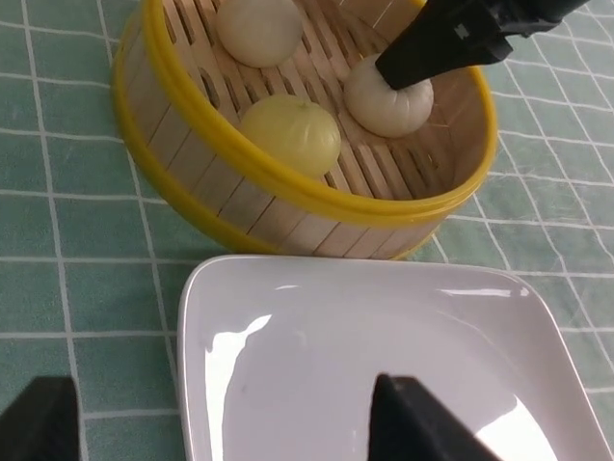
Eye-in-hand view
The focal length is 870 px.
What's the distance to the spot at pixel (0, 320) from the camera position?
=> 0.379 m.
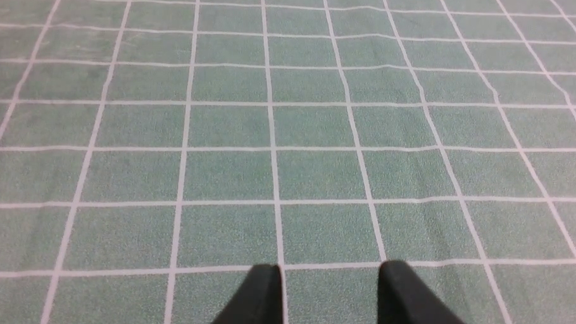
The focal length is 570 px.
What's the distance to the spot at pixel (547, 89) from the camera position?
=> 0.374 m.
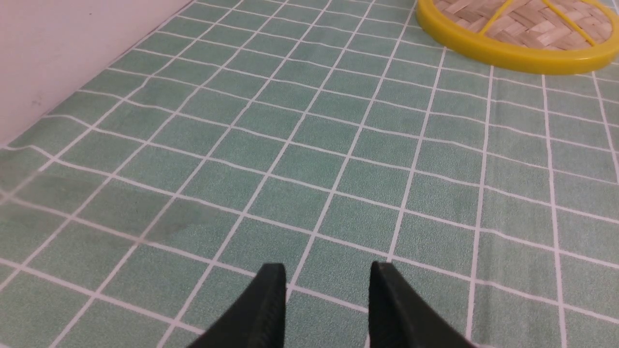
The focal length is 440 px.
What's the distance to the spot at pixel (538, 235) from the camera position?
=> 0.285 m.
